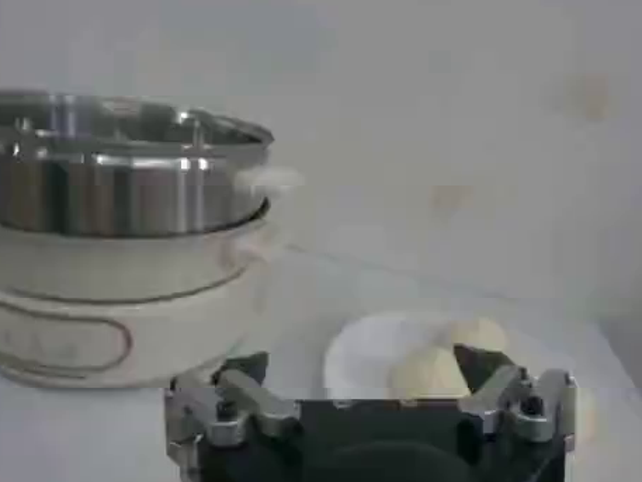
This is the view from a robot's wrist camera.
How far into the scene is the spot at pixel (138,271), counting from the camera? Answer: approximately 38.1 cm
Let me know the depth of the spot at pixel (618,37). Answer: approximately 61.7 cm
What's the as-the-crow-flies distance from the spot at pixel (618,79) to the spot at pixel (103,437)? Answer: approximately 76.1 cm
